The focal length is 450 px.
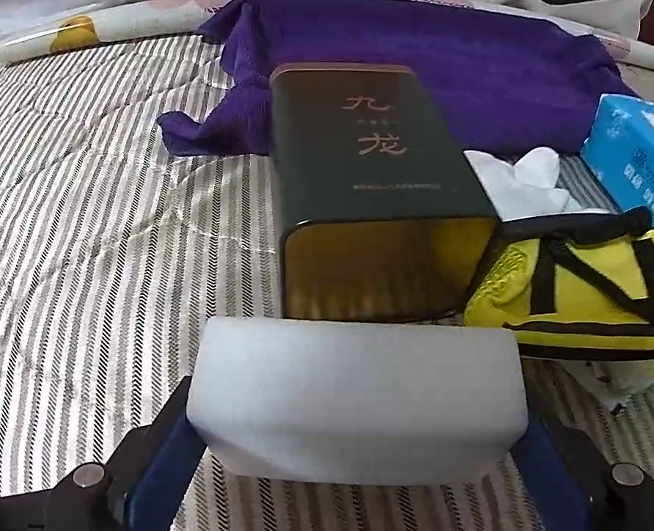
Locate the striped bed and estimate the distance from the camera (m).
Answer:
(35,269), 0.197 m

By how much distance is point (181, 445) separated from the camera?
9.0 centimetres

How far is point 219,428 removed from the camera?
0.313ft

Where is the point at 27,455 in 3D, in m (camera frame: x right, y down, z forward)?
(-0.121, 0.075, 0.139)

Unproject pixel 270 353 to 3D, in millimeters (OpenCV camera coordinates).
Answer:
(-13, 20, 103)

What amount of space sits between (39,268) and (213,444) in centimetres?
15.9

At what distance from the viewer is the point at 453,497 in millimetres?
144

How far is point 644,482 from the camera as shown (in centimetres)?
6.2

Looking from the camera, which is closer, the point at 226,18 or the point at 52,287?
the point at 52,287

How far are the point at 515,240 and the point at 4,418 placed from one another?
22.8cm

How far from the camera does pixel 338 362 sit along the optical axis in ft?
0.33

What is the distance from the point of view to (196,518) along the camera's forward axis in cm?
13.5

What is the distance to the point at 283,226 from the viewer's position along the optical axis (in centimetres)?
14.3

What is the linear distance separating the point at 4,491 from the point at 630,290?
26.2 centimetres

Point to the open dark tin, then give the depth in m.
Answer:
[372, 196], 0.148 m

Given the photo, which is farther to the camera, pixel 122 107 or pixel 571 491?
pixel 122 107

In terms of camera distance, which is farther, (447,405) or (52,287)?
(52,287)

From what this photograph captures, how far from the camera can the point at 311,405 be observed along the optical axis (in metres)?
0.10

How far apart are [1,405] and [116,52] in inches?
13.41
